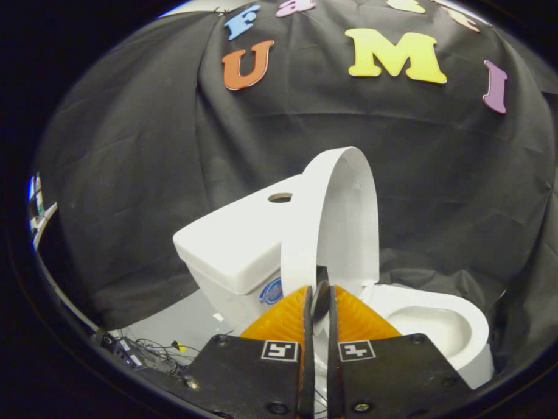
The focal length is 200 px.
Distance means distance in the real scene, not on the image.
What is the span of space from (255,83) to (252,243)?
0.997 metres

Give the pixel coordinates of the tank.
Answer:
(238,239)

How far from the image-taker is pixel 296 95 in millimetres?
776

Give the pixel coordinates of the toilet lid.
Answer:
[333, 226]

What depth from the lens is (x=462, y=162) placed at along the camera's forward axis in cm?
51.3

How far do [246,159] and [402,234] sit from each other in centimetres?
94.1

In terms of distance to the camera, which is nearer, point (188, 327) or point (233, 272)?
point (233, 272)

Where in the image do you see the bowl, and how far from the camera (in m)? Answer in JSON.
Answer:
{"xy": [442, 321], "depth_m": 0.307}

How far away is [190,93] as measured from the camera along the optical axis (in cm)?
83.3

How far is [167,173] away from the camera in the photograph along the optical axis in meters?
0.917

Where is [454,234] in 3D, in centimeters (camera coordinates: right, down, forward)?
(82.6, 13.9, 64.9)

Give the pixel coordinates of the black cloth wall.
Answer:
(141,172)

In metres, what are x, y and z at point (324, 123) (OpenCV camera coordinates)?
(0.184, -0.441, 0.784)

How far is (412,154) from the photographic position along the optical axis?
0.636 metres

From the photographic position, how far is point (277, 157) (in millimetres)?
1000

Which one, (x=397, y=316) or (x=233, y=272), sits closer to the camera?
(x=233, y=272)

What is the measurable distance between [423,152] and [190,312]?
1.515 meters

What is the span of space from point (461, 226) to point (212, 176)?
1.391m

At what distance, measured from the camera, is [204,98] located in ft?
2.960

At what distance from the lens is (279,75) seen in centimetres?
74.8

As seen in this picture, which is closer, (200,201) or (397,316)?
(397,316)
